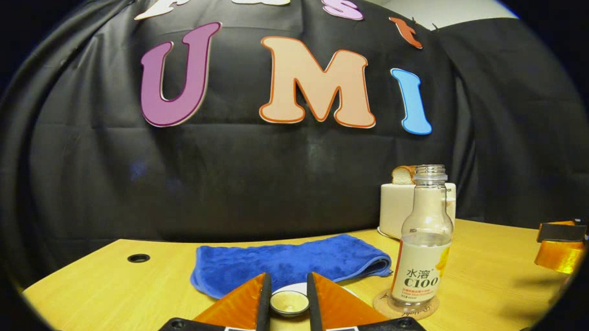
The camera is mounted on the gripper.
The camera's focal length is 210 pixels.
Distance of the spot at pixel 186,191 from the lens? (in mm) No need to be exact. 451
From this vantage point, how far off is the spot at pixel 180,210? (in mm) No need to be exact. 447
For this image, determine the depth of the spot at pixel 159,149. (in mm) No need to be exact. 435
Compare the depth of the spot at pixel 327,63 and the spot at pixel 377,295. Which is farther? spot at pixel 327,63
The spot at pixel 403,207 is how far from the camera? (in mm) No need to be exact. 445
